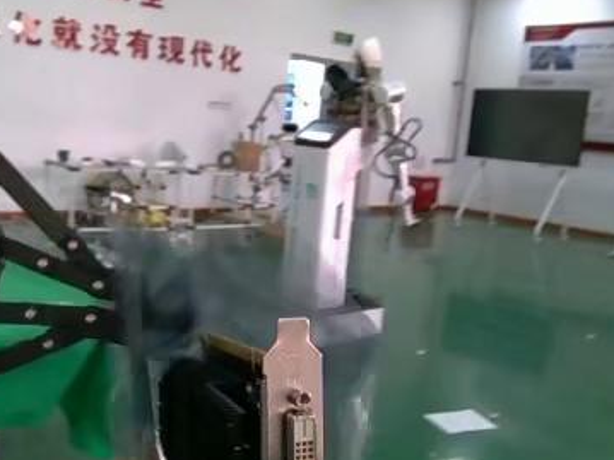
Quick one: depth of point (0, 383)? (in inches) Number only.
51.6
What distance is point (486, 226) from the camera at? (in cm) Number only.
825.7
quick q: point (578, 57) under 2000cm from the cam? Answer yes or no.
yes
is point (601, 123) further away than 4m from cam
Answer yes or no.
yes
